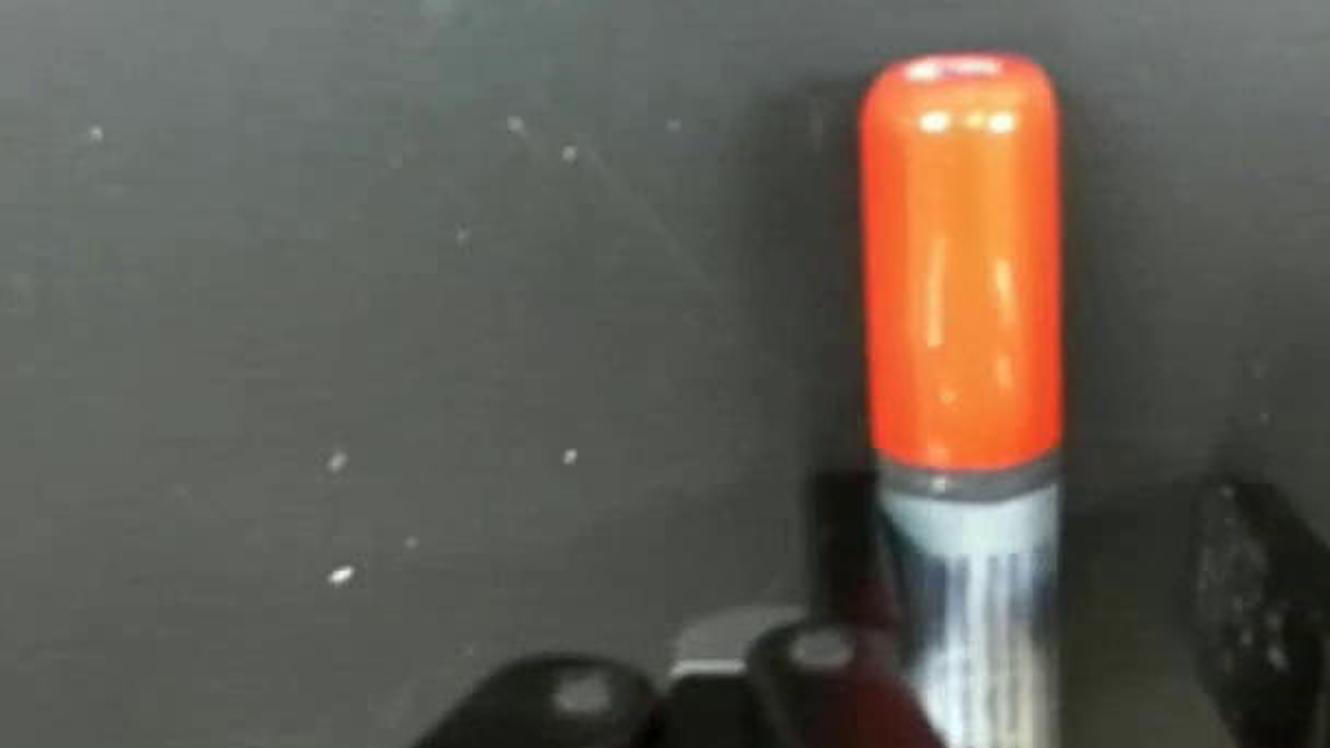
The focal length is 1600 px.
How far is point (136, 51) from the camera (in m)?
0.152
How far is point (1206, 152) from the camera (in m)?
0.157
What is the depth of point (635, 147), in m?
0.156
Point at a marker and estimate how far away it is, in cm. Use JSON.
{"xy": [961, 217], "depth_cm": 14.0}
